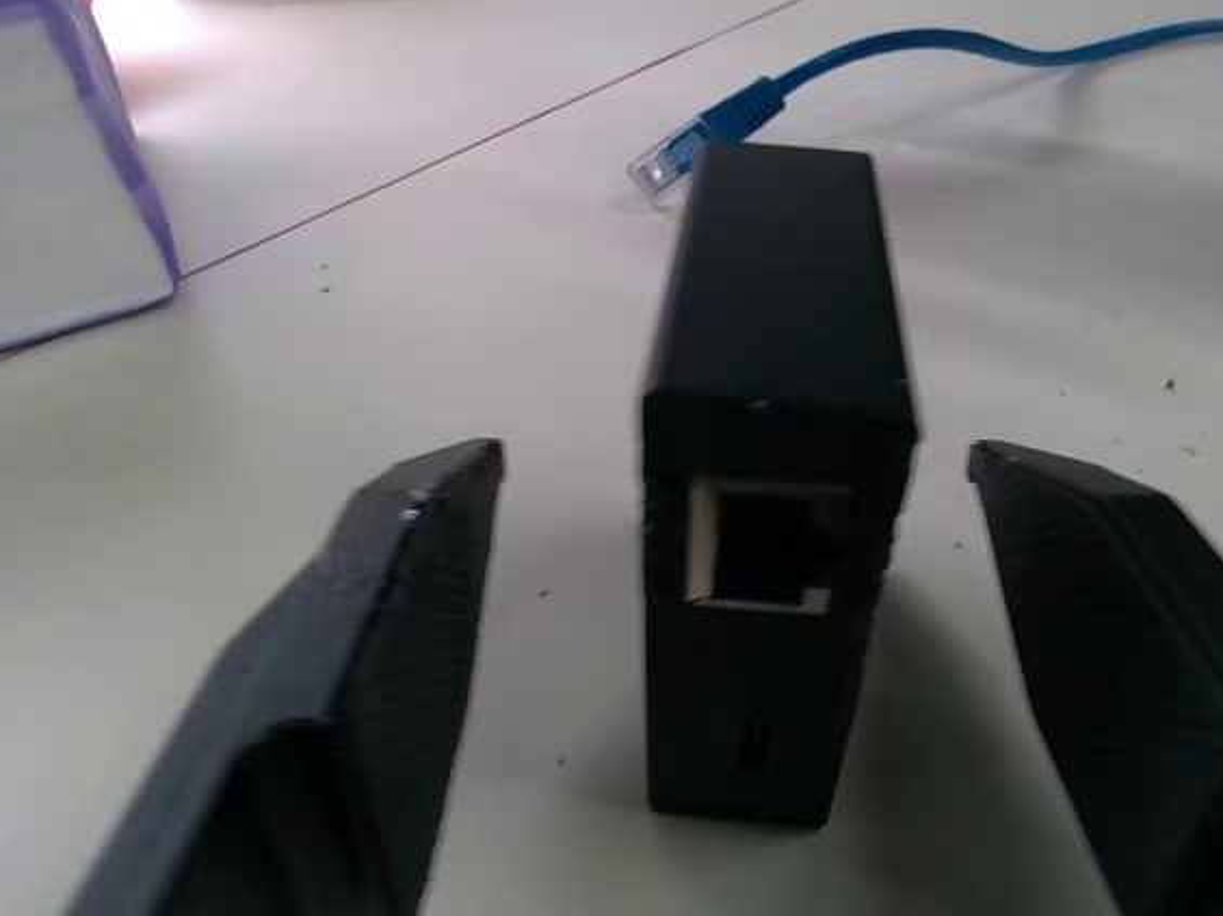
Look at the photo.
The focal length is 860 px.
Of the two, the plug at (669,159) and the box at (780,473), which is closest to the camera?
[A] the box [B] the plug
A
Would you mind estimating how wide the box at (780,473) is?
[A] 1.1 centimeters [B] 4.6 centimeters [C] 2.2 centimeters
C
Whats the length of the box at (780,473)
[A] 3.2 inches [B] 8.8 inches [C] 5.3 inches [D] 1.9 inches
A
